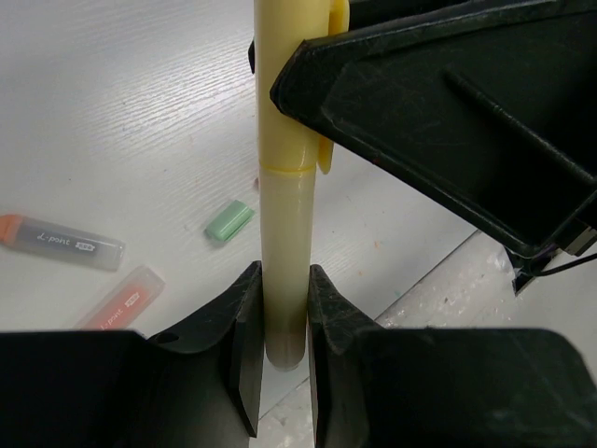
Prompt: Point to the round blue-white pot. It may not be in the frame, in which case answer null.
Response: null

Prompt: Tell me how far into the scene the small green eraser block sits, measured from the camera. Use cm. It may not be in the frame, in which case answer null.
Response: 32.4 centimeters

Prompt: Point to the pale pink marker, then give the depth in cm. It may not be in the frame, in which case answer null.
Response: (x=122, y=296), 29.2 centimeters

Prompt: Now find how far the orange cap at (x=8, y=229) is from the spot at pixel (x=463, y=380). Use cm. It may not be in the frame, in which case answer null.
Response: 32.6 centimeters

